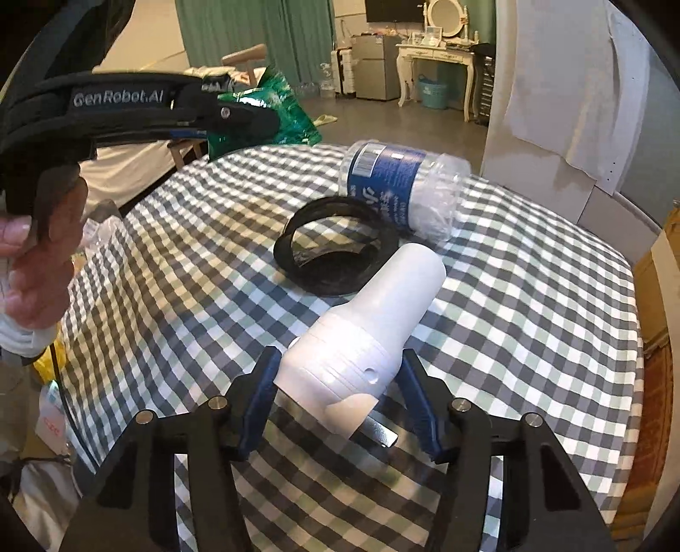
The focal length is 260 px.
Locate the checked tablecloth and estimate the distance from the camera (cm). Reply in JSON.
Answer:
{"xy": [531, 340], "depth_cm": 12.5}

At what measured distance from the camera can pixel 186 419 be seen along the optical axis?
66 mm

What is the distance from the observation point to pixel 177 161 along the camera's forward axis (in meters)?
0.87

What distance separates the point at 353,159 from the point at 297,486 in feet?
0.66

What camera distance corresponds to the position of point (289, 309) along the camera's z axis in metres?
0.16

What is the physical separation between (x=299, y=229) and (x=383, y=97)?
2926mm

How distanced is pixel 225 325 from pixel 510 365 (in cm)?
17.5

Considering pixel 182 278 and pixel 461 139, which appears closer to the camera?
pixel 182 278

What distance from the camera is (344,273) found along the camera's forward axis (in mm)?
156

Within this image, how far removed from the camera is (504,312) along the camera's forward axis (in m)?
0.14

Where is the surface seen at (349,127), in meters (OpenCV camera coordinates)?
(0.073, -1.223, 1.779)

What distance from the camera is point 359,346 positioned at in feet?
0.30

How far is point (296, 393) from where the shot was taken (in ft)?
0.28

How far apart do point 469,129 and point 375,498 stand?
2.37 metres

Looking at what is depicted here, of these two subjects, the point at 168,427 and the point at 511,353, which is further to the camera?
the point at 511,353

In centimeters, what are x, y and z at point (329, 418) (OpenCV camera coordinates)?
(-0.4, 4.7, 8.3)

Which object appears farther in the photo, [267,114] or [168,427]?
[267,114]

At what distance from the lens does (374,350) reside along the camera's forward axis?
91mm
